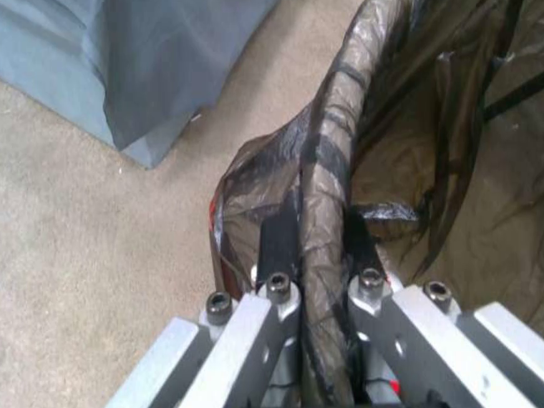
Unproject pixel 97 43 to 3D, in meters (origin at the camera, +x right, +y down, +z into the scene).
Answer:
(-0.148, -0.102, 0.262)

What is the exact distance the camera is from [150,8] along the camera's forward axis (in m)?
0.28

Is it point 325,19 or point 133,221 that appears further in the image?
point 325,19

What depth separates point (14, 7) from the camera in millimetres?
372

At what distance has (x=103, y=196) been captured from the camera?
0.47 meters

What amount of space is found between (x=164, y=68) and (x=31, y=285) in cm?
28.0

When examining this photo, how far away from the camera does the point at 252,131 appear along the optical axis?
1.893 feet

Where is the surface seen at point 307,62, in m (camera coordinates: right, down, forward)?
(0.083, -0.242, 0.692)

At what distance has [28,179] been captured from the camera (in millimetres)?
470

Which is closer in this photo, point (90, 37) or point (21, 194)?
point (90, 37)

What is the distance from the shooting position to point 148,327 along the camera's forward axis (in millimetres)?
396

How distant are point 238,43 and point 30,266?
0.36m

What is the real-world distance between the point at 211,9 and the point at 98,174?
0.910 feet

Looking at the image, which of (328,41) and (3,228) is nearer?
(3,228)

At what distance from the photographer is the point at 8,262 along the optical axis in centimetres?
41.1

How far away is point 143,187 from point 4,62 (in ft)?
0.89

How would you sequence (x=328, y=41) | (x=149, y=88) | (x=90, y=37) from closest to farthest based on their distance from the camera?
(x=90, y=37)
(x=149, y=88)
(x=328, y=41)

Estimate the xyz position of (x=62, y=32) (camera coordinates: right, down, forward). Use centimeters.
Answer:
(-24.6, -15.2, 36.3)

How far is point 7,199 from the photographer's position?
0.45 meters

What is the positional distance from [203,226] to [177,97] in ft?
0.53

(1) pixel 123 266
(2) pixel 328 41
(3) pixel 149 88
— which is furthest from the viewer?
(2) pixel 328 41

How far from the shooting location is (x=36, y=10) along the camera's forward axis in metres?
0.35

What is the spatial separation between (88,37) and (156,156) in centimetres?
25.5
